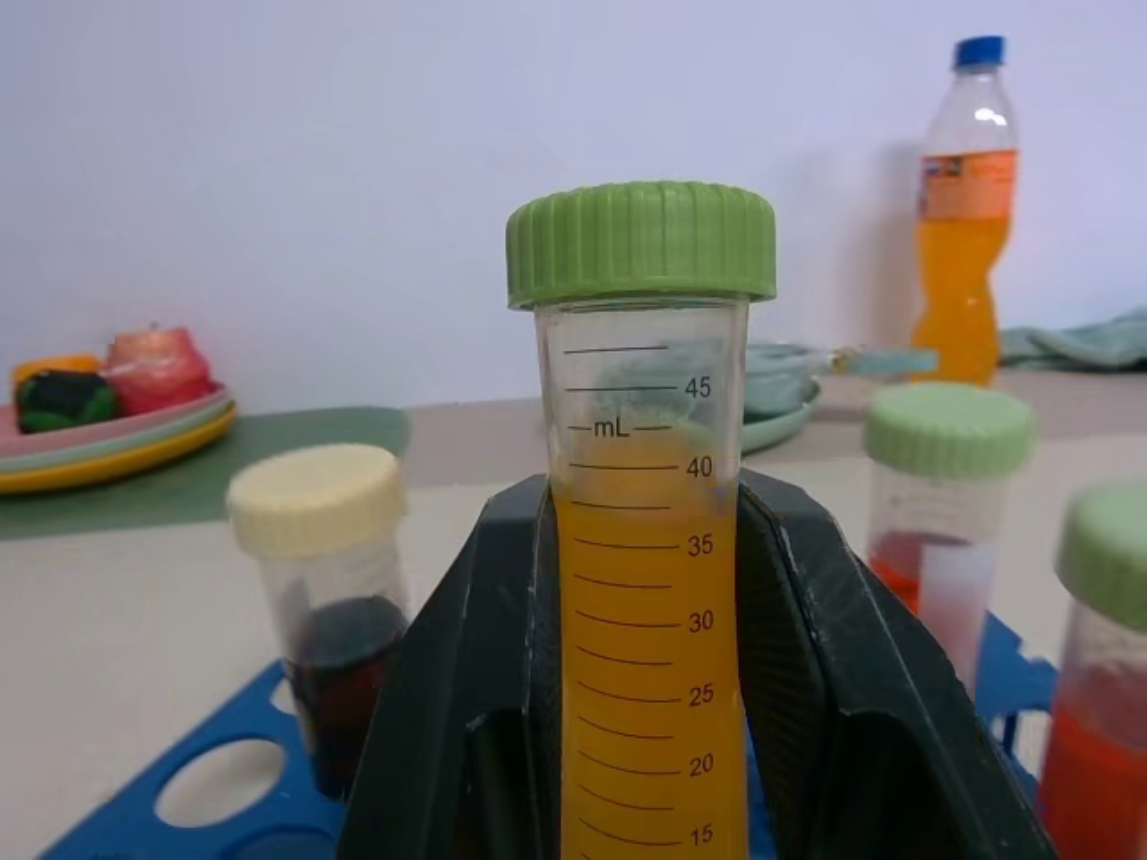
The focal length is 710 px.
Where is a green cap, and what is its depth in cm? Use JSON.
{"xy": [635, 237], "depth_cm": 7.6}
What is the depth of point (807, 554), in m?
0.07
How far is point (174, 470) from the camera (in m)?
0.51
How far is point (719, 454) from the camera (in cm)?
8.6
